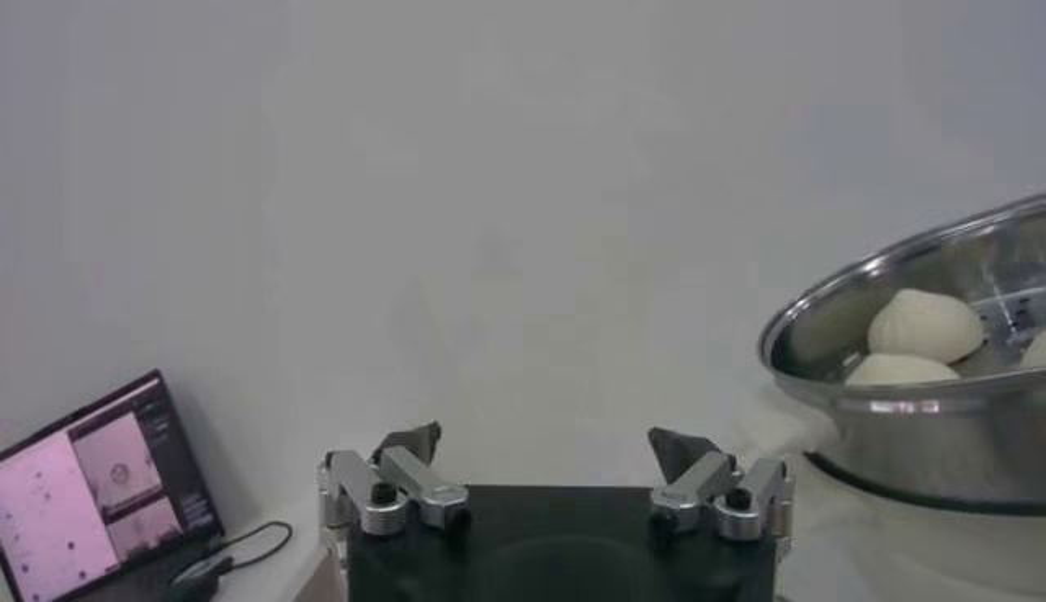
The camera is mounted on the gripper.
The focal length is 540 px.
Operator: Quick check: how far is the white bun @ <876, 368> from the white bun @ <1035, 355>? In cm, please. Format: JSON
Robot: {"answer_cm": 10.5}
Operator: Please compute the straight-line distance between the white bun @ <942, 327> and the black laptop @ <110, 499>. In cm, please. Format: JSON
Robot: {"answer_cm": 102.6}
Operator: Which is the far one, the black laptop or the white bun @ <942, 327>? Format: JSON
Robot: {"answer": "black laptop"}
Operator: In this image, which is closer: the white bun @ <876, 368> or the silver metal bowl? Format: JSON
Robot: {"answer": "silver metal bowl"}
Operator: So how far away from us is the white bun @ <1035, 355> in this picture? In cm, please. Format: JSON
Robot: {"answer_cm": 36.0}
